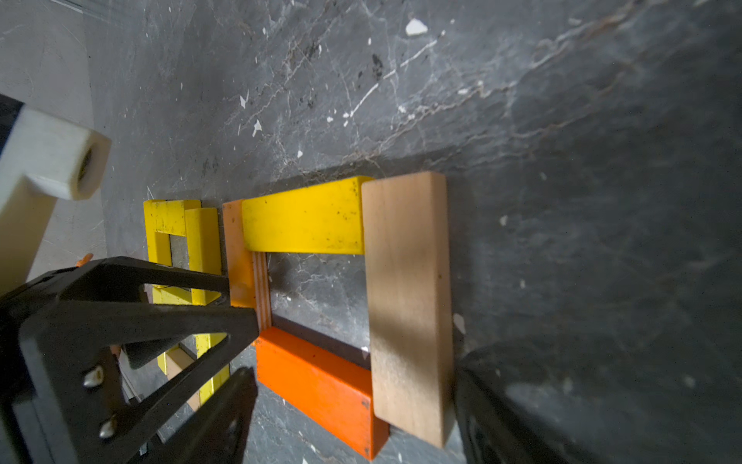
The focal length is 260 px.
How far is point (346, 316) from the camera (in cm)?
13.3
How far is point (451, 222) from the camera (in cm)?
9.6
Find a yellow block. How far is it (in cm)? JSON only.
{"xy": [310, 219], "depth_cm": 12.2}
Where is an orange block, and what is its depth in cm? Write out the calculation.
Location: (320, 382)
Opposite edges: (305, 413), (343, 359)
Span in the image = √((343 - 305)² + (413 - 359)²) = 66 px
Real span ≈ 3.5 cm
Distance = focal length · real span / span in the image = 260 · 3.5 / 66 = 13.8 cm
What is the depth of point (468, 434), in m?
0.088
